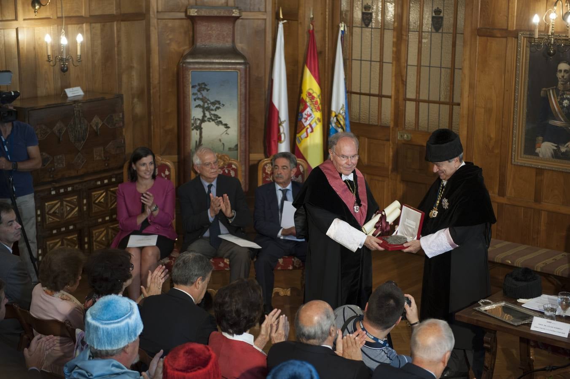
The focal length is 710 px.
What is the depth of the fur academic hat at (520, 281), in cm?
420.3
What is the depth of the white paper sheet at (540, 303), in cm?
412.9
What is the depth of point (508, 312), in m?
4.004
